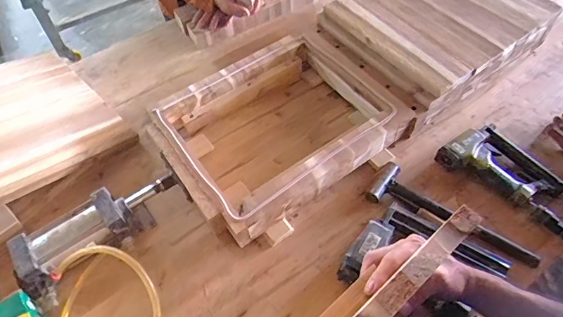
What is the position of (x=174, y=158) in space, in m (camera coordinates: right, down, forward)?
(-0.198, 0.001, 0.735)

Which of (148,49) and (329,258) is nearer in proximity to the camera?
(329,258)

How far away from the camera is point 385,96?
2.590 ft

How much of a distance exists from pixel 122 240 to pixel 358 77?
0.554 metres

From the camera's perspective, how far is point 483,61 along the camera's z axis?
2.499 ft

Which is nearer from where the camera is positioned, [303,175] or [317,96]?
[303,175]

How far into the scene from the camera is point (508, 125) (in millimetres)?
785

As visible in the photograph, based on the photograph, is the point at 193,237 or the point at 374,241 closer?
the point at 374,241

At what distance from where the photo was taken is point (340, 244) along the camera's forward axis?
0.702 metres

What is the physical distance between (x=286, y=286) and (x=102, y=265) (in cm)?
32.2

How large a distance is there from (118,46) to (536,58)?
986 millimetres

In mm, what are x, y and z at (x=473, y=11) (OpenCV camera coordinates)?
(414, -315, 852)

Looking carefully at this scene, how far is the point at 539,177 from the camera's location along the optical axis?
0.718 m

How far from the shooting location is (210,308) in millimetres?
649

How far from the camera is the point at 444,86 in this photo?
751 millimetres

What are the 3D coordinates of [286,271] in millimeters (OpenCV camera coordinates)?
(8, 195, 683)

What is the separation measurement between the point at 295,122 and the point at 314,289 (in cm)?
38.3

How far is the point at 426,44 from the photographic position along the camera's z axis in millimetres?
822

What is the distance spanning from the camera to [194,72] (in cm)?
101.6

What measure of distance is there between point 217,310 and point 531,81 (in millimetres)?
765

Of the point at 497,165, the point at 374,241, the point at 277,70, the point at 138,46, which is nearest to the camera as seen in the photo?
the point at 374,241

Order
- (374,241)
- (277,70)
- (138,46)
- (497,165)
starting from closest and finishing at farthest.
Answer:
(374,241) → (497,165) → (277,70) → (138,46)

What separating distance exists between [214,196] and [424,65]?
477 mm
